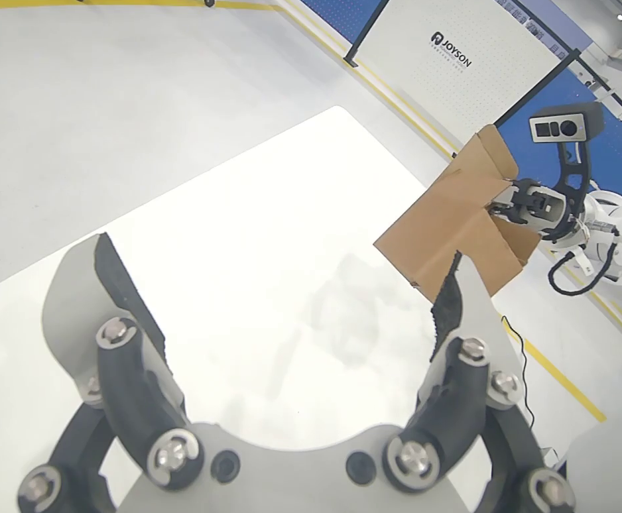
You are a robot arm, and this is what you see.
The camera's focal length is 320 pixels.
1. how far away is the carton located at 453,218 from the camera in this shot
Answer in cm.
29.6 cm
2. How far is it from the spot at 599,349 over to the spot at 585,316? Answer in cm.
29.3 cm
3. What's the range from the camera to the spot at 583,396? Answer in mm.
1965 mm
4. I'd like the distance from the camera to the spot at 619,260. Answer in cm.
40.1 cm
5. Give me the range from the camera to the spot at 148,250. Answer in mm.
338 mm
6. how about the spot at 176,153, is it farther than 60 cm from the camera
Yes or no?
Yes
